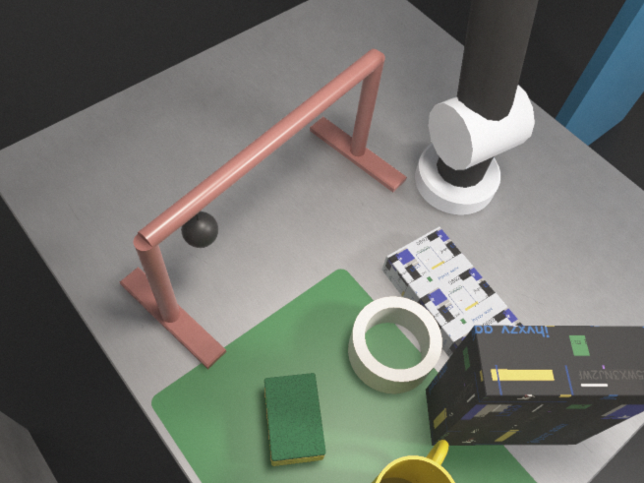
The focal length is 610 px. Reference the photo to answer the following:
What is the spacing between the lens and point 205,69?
3.140 ft

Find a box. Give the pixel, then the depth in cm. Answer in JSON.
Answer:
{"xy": [446, 287], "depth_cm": 75.0}

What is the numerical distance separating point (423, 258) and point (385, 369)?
0.160 meters

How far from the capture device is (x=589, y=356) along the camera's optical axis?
542mm

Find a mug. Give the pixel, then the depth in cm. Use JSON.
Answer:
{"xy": [417, 471], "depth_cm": 62.0}

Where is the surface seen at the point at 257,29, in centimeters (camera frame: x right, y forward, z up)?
(-10.9, 101.1, 35.5)

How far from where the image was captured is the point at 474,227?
0.844 meters

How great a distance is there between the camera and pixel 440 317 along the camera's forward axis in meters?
0.729

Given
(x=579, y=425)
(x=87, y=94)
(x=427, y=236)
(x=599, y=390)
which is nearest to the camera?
(x=599, y=390)

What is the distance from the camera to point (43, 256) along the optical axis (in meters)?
0.773

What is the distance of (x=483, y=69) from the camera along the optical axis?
67.8 cm

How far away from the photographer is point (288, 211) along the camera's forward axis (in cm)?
83.5

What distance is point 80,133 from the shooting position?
876mm

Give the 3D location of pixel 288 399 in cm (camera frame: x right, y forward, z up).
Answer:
(-3.7, 67.0, -17.5)

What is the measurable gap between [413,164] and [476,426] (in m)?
0.408

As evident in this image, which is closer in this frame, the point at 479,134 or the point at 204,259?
the point at 479,134

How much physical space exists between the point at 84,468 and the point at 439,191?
3.983 ft

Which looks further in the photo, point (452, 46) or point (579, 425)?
point (452, 46)

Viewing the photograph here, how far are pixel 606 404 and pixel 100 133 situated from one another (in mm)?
731
